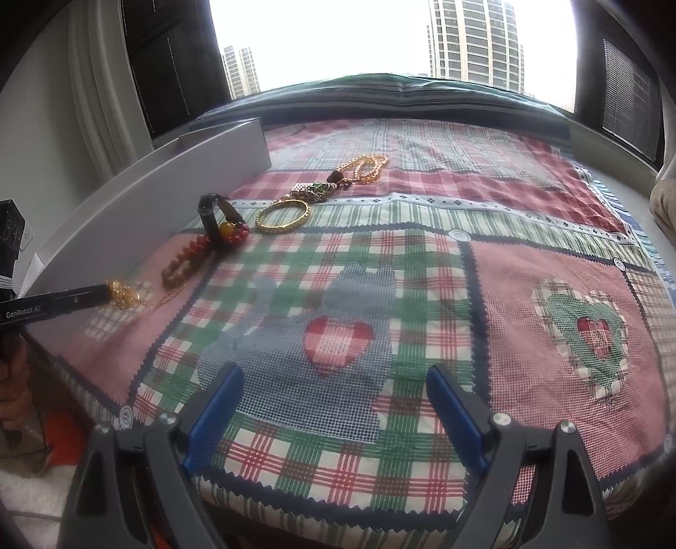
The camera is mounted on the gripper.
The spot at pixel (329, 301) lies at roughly 19.8 centimeters from the camera.
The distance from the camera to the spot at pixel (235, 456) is 12.3 centimeters.
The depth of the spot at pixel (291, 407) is 14.5 centimeters.
